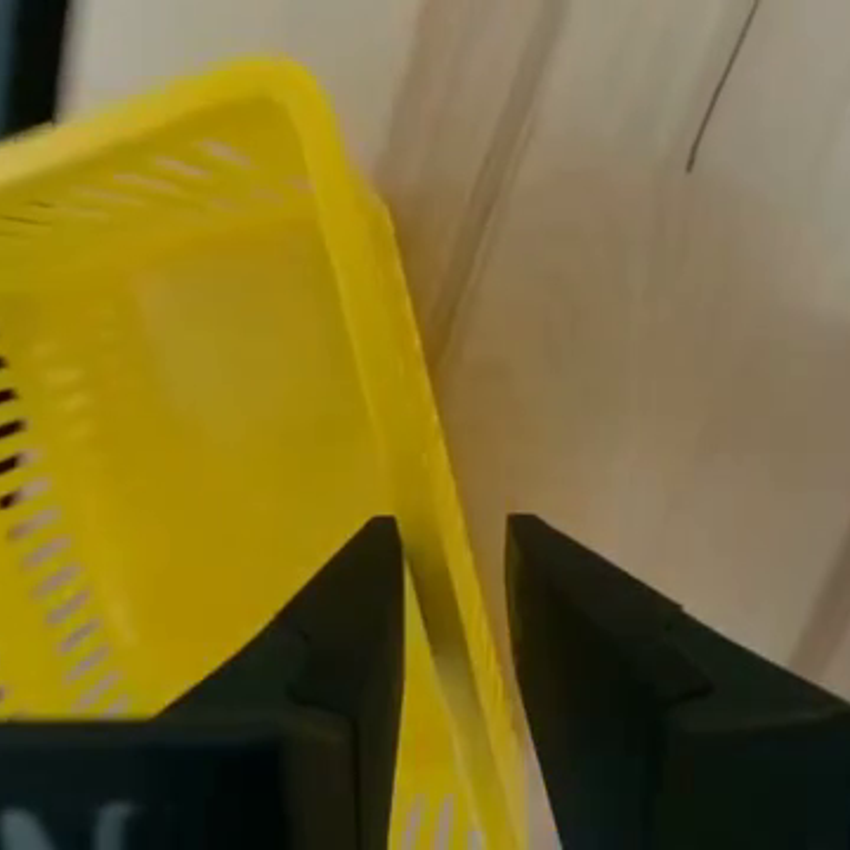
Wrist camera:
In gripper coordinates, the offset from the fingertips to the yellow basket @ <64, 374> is 0.083 m to the left, 0.007 m up and 0.065 m forward.
